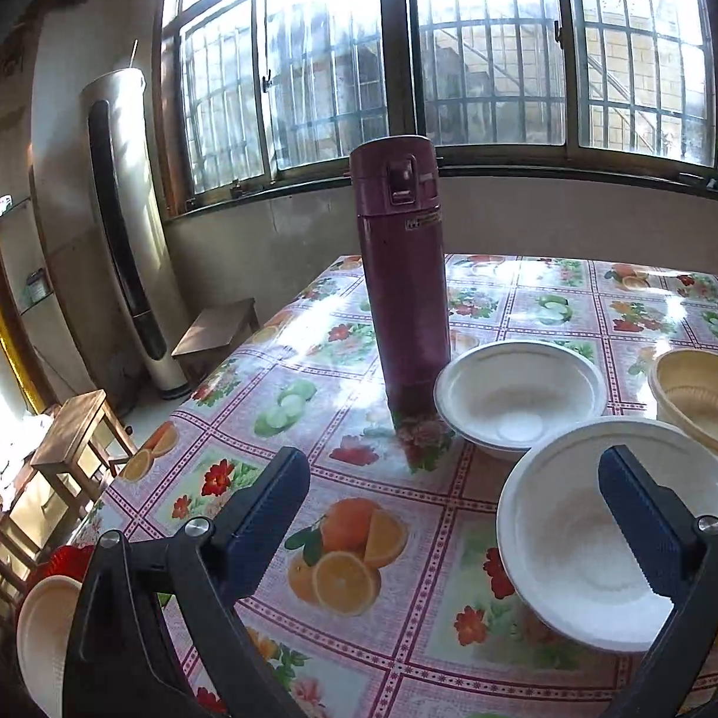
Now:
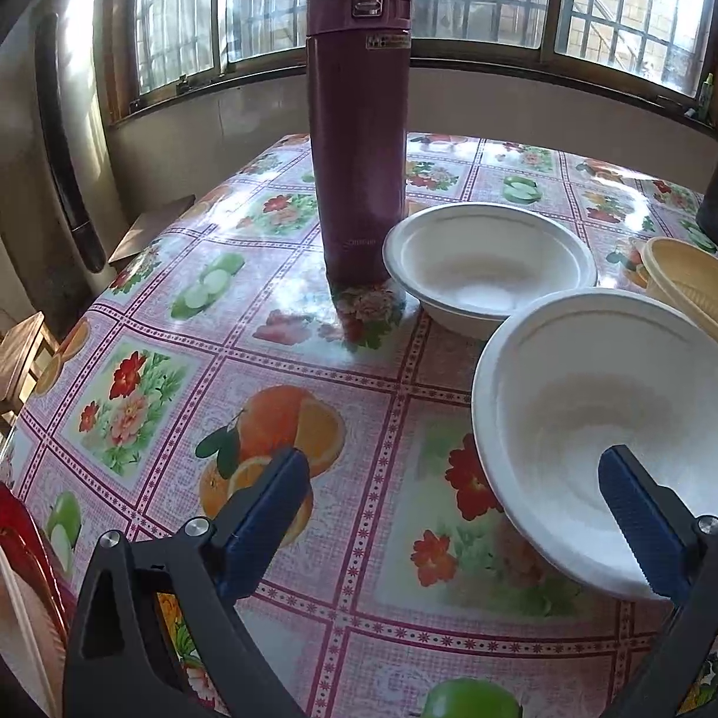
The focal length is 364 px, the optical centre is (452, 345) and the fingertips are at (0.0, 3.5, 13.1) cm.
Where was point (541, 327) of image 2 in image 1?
[558, 453]
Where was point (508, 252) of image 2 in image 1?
[538, 382]
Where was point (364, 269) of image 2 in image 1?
[420, 401]
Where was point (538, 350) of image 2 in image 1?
[556, 472]
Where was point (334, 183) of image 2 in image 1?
[389, 334]
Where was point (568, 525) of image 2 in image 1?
[572, 603]
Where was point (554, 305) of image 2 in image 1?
[568, 436]
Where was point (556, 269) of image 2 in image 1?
[578, 393]
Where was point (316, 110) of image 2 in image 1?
[370, 274]
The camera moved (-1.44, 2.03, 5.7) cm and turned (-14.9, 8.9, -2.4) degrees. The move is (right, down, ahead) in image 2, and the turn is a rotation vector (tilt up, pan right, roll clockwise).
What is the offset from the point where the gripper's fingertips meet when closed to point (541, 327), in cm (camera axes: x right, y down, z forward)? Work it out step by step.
In image 1: (558, 453)
Lens distortion: too large to triangulate
Depth by eye: about 16.4 cm
Right of the camera = (x - centre x) * depth / focal length = (541 - 452) * 16.4 / 364 = 4.0 cm
Down from the camera = (y - centre y) * depth / focal length = (327 - 345) * 16.4 / 364 = -0.8 cm
From the fingertips = (right, down, depth) - fingertips = (4.0, -0.8, 16.4) - (0.0, 3.5, 13.1) = (4.0, -4.3, 3.3) cm
Would the fingertips close on that exact spot? no
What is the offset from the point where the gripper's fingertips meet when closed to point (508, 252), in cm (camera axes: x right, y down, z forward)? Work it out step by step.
In image 1: (538, 382)
Lens distortion: too large to triangulate
Depth by eye: about 25.9 cm
Right of the camera: about 4.2 cm
Down from the camera: about -6.8 cm
From the fingertips = (right, down, depth) - fingertips = (4.2, -6.8, 25.9) - (0.0, 3.5, 13.1) = (4.2, -10.3, 12.8) cm
Would the fingertips close on that exact spot? no
